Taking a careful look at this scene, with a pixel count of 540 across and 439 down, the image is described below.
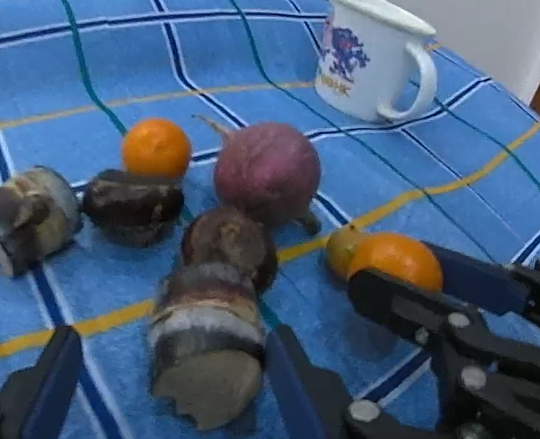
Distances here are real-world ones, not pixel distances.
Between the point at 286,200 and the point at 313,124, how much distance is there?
13.9 centimetres

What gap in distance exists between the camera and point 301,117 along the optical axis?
0.299 meters

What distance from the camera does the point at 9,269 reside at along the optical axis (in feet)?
0.425

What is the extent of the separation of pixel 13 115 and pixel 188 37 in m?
0.155

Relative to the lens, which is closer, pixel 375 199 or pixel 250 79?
pixel 375 199

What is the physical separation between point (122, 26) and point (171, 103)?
0.080 m

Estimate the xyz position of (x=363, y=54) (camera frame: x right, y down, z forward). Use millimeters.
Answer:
(80, -128, 291)

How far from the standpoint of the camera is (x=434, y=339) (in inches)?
4.40

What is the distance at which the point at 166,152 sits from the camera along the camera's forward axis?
18.1 cm

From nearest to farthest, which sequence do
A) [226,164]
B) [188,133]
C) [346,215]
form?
[226,164] → [346,215] → [188,133]

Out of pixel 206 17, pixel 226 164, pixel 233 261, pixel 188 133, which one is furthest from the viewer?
pixel 206 17

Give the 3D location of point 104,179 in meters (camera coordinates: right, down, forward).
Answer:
(-0.066, -0.017, 0.151)

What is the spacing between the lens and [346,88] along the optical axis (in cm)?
31.7

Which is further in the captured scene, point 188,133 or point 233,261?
point 188,133

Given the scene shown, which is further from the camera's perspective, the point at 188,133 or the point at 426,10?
the point at 426,10

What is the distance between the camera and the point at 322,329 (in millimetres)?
165

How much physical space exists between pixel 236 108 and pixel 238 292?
7.43 inches

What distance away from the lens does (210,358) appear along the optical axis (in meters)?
0.107

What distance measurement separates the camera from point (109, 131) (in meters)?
0.226

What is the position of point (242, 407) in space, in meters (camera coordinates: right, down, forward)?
(-0.007, 0.060, 0.118)

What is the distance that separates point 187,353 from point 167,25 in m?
0.274

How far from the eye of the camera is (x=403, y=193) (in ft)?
0.812

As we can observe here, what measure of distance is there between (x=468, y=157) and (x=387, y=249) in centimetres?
23.8
